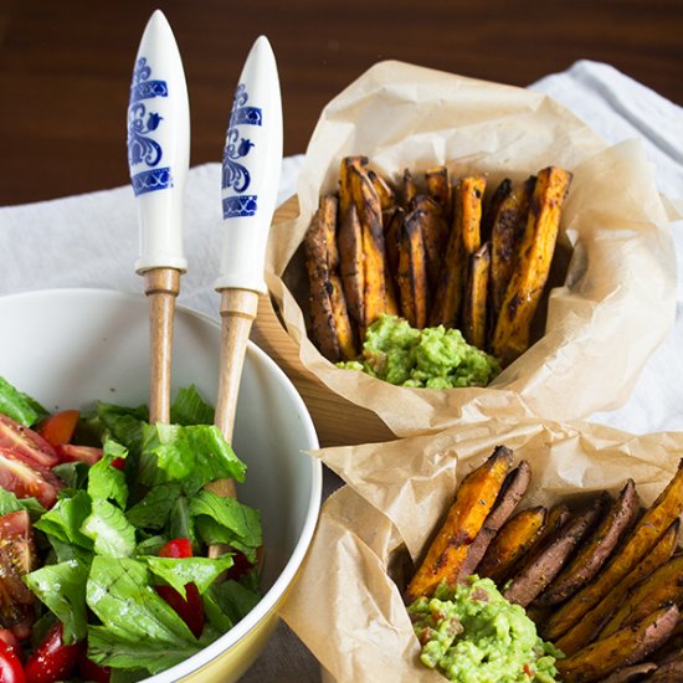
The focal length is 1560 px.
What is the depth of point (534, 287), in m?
0.734
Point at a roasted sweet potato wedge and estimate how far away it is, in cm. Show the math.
Location: (532, 263)
Opposite edges: (504, 360), (556, 169)
Size in the image = √((556 - 504)² + (360 - 169)²) = 198 px
True size ≈ 9.3 cm
Distance = focal length × true size / size in the image = 1560 × 9.3 / 198 = 73.3 cm
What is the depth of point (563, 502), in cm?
65.6
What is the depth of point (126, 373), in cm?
67.9
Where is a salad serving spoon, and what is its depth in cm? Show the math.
Location: (245, 215)
Opposite edges: (226, 438), (263, 36)
Size in the image = √((263 - 226)² + (438 - 36)²) = 404 px
True size ≈ 17.1 cm
Distance = focal length × true size / size in the image = 1560 × 17.1 / 404 = 66.0 cm
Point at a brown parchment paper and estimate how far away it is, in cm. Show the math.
Location: (591, 241)
Opposite edges: (327, 107), (647, 353)
Size in the image = √((647 - 327)² + (353 - 107)²) = 404 px
True size ≈ 19.5 cm
Distance = focal length × true size / size in the image = 1560 × 19.5 / 404 = 75.3 cm
